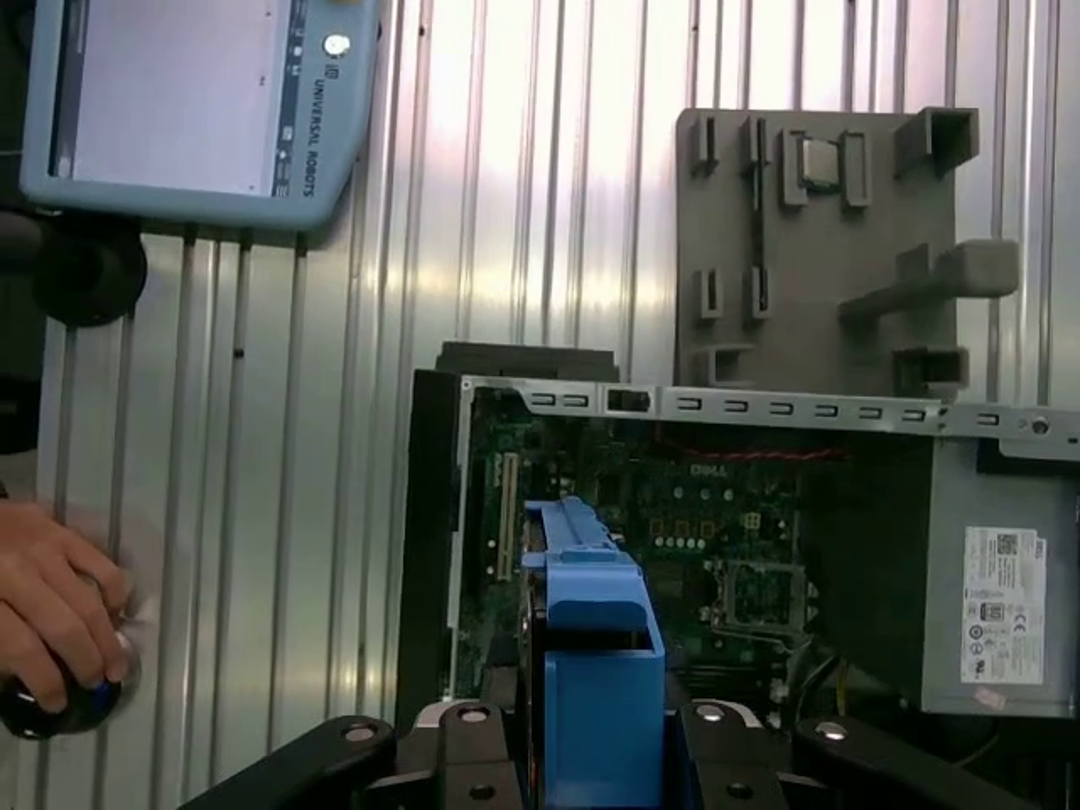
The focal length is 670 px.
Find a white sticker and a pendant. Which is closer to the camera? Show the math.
White sticker: at (998, 593), depth ~ 33.3 cm
Pendant: at (184, 100), depth ~ 45.4 cm
Comparison: 33.3 < 45.4
Closer: white sticker
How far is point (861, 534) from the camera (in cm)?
39.8
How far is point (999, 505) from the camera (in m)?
0.334
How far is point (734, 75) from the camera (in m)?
0.500
